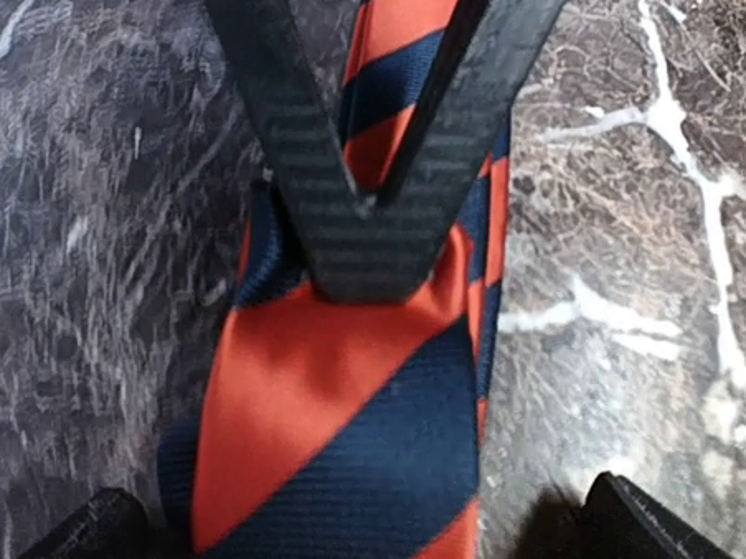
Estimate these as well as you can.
hand-frame displacement to the fabric seen at 319,490: left by 0.3 inches, up by 1.2 inches, back by 0.6 inches
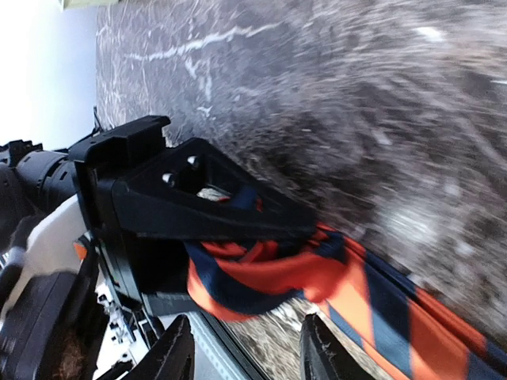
hand-frame displacement to the fabric seen at 414,338: right by 2.7 inches, down by 0.1 inches, back by 0.5 inches
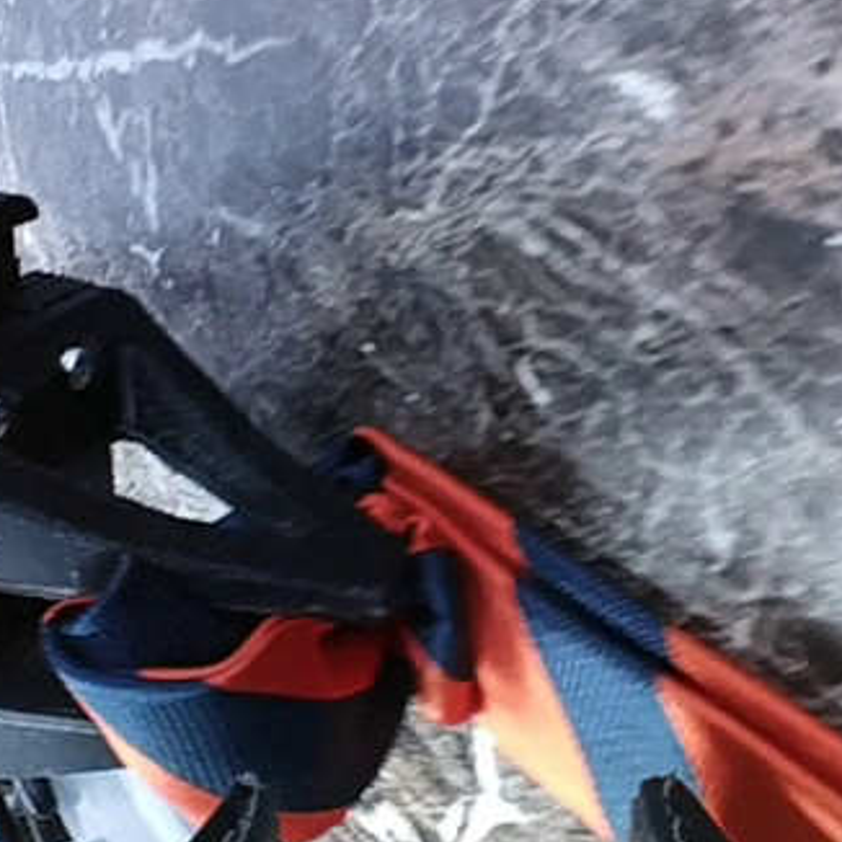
hand-frame displacement to the fabric seen at 595,696: right by 0.7 inches, up by 0.1 inches, forward by 0.7 inches
